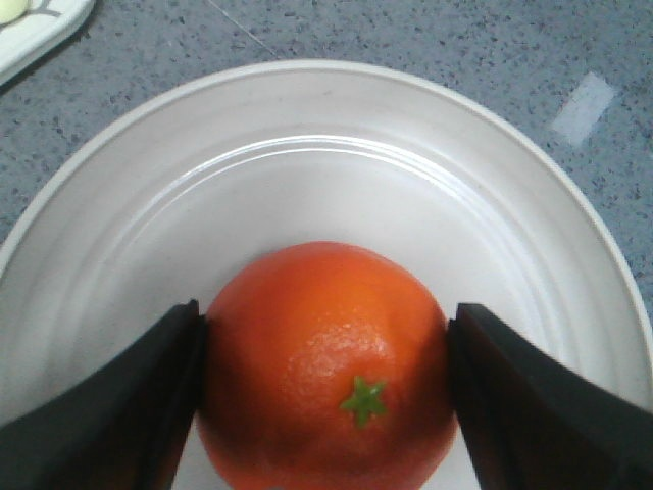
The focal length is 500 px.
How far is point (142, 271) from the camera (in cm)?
16.6
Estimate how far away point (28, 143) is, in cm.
17.3
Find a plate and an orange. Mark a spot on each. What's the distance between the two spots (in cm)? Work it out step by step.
Plate: pixel (252, 160), depth ≈ 17.8 cm
Orange: pixel (328, 393), depth ≈ 9.9 cm
Gap in the image plane ≈ 6.2 cm
Depth gap = 17.8 - 9.9 = 7.9 cm
Straight-line distance = sqrt(gap in the image plane^2 + depth gap^2) = sqrt(6.2^2 + 7.9^2) = 10.0 cm
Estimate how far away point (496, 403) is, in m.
0.092
